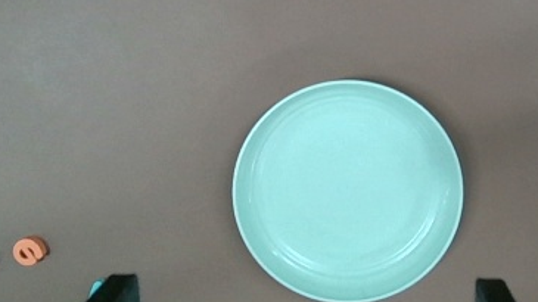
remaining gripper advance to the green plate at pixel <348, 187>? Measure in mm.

340 mm

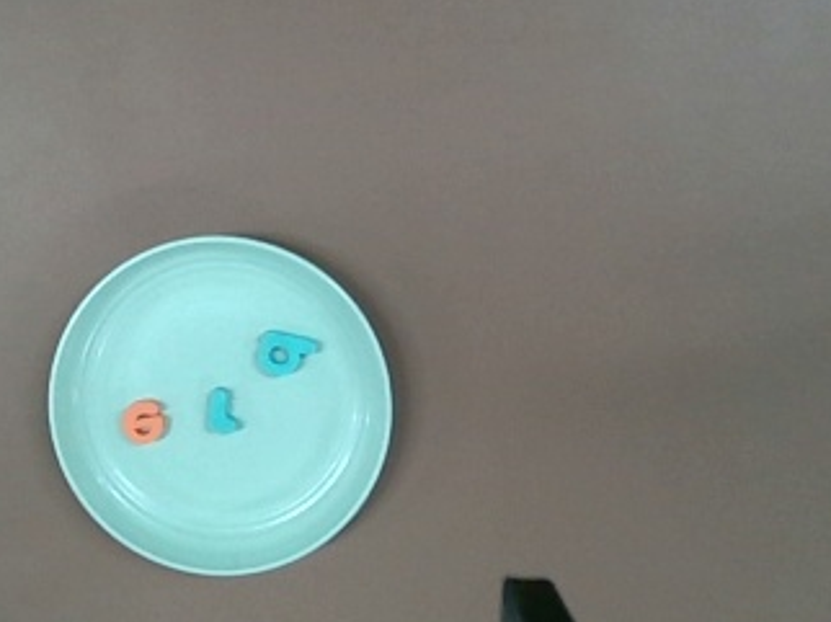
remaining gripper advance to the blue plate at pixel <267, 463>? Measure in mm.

420 mm

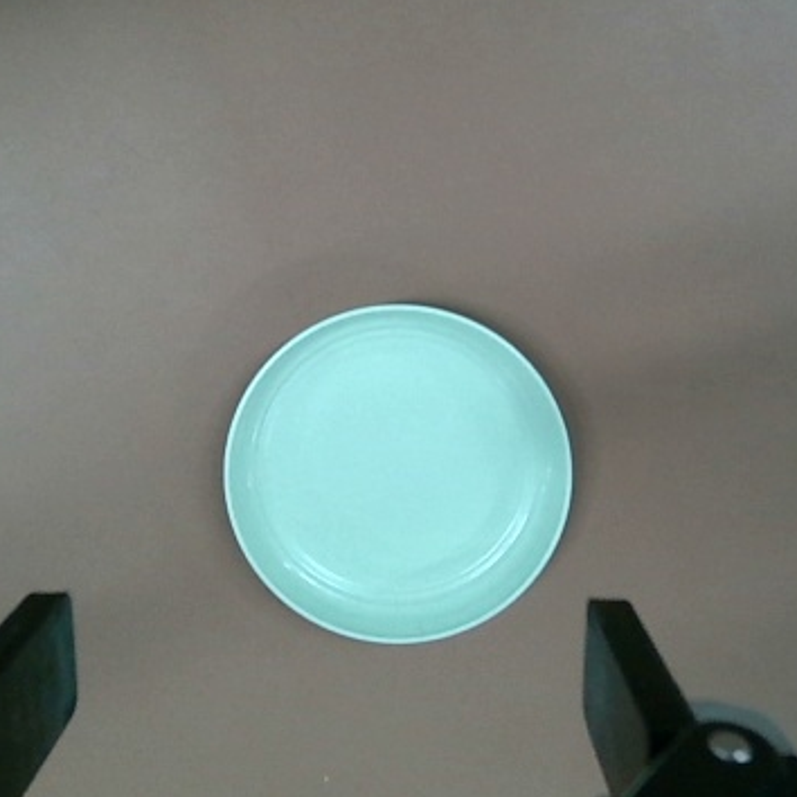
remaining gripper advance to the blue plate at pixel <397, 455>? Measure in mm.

346 mm

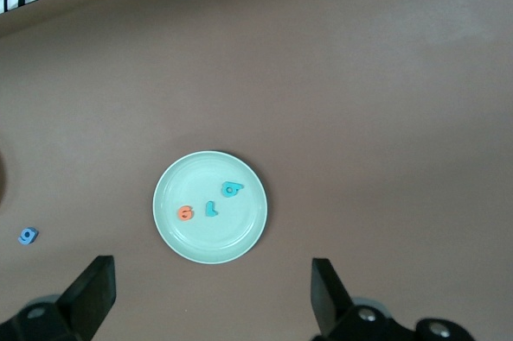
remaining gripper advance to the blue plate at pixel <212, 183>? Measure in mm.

427 mm

